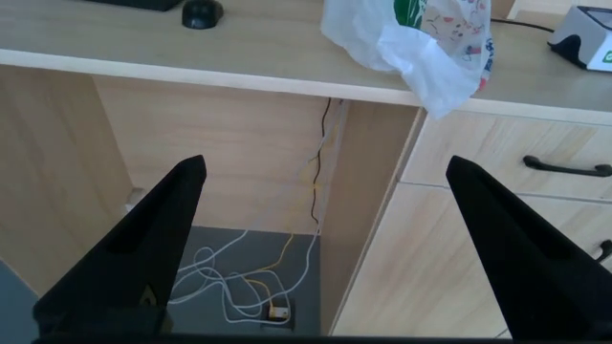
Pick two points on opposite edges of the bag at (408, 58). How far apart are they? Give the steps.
Physical size ≈ 18.2 cm
Edge pixels: (353, 58), (491, 58)
Size in the image = 491 − 353 = 138 px
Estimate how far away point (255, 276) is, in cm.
115.4
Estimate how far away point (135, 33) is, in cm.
41.8
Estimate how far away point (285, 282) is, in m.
1.150
